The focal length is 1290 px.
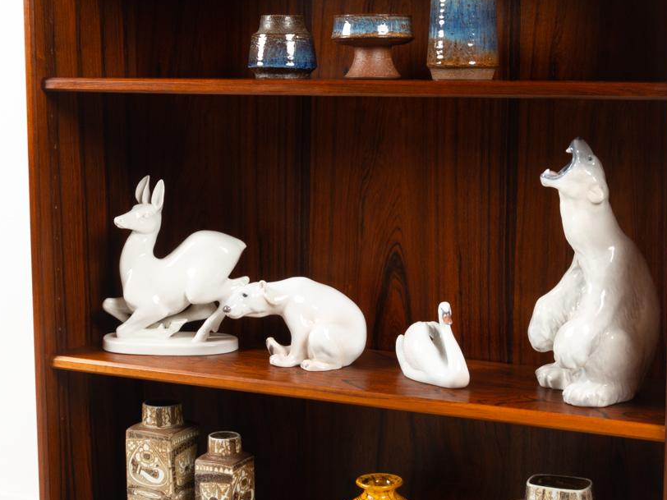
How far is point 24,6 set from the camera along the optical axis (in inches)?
87.4

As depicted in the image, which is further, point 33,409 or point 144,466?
point 33,409

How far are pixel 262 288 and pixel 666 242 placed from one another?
2.21 feet

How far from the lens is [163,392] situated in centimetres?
254

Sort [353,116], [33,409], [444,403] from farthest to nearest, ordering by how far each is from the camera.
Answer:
[33,409]
[353,116]
[444,403]

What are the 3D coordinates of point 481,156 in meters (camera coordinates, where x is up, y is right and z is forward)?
(0.16, 0.25, 2.21)

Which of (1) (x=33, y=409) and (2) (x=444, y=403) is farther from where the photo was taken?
(1) (x=33, y=409)

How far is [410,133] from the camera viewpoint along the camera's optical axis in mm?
2260

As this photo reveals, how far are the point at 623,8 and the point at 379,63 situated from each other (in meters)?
0.40

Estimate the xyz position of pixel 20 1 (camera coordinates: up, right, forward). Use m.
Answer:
(0.53, -0.67, 2.73)

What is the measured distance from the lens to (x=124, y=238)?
7.93ft

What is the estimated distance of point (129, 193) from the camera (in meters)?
2.46

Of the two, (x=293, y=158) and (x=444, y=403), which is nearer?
(x=444, y=403)

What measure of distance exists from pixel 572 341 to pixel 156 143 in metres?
0.97

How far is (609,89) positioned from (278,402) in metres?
0.96

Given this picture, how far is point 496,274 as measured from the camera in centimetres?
221

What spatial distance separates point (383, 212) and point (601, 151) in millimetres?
411

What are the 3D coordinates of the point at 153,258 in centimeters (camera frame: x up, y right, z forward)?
(-1, -32, 231)

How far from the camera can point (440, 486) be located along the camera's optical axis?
2.30 meters

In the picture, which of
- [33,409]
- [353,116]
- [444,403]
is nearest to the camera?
[444,403]

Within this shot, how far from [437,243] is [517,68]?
0.33m

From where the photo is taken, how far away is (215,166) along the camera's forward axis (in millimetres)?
2452

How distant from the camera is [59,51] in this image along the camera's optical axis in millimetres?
2236
